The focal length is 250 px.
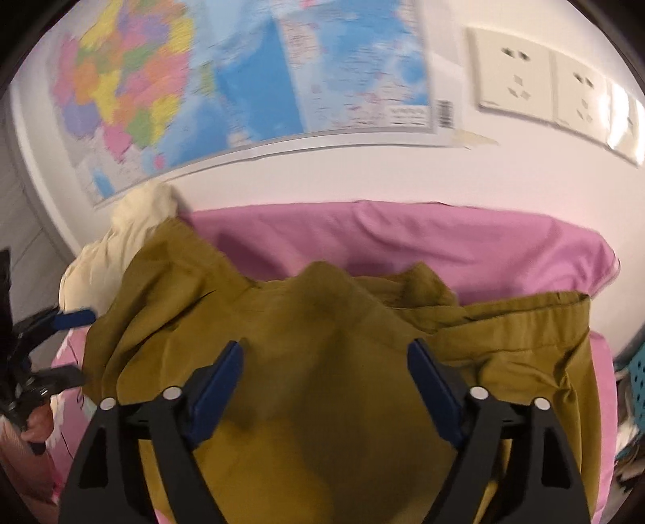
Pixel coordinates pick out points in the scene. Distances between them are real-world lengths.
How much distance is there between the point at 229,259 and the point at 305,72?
11.26 inches

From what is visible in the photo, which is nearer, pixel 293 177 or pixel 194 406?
pixel 194 406

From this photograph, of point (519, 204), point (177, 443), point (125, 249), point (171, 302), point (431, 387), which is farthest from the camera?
point (125, 249)

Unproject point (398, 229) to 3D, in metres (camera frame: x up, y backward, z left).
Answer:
(0.054, -0.259, -0.082)

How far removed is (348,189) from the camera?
27.0 centimetres

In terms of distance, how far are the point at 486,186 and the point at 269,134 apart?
0.247 meters

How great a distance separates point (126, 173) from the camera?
35.9cm

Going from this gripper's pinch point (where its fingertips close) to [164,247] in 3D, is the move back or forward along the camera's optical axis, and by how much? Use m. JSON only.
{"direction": "forward", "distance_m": 0.071}

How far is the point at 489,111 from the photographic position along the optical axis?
153 millimetres

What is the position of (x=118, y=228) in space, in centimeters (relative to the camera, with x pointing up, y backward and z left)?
(7.2, -25.7, 29.2)

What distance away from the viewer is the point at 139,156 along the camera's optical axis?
316 mm

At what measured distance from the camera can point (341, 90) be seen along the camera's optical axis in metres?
0.191

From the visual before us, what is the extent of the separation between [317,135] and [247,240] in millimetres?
179

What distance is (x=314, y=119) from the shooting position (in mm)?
221

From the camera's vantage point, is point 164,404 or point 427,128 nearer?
point 164,404

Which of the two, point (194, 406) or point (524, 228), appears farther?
point (524, 228)

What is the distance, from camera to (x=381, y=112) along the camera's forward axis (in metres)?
0.196

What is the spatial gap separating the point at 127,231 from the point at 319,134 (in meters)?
0.266

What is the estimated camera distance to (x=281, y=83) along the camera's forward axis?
19.7 centimetres

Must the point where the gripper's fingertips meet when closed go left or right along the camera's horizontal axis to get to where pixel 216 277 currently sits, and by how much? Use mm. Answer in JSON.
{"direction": "left", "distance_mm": 91}

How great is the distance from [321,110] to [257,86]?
3.14 inches

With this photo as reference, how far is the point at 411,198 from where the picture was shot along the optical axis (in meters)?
0.252

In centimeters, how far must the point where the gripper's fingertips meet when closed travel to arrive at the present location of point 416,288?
11.5

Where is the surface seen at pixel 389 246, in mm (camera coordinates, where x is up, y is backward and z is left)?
(37, -272, -75)

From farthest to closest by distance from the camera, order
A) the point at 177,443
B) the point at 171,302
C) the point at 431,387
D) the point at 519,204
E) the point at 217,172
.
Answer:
the point at 217,172 > the point at 519,204 > the point at 171,302 > the point at 431,387 > the point at 177,443

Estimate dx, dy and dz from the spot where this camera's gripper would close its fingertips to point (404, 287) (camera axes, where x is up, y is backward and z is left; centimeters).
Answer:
(2.9, -8.7, -7.2)

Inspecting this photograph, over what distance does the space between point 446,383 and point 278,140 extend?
11.02 inches
